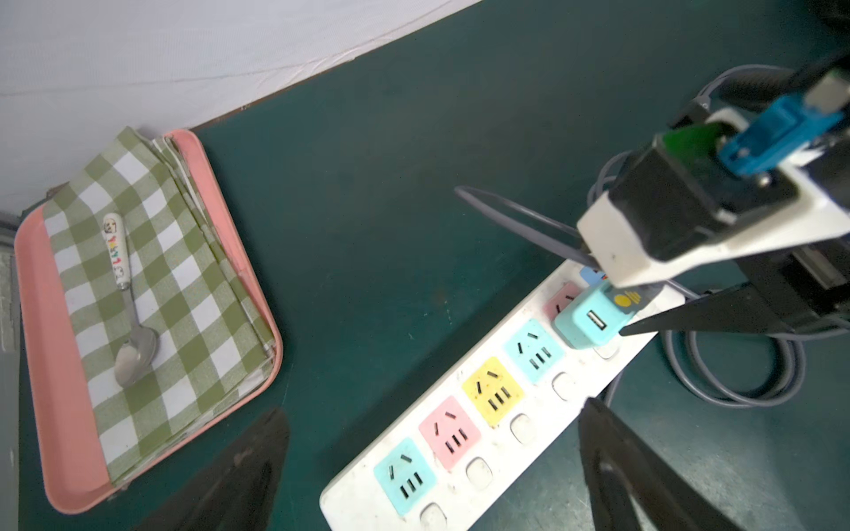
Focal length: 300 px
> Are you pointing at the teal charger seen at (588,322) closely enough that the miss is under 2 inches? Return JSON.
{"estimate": false}
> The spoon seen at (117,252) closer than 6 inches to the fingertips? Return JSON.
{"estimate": false}
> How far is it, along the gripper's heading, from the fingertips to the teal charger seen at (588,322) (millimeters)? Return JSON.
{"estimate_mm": 84}
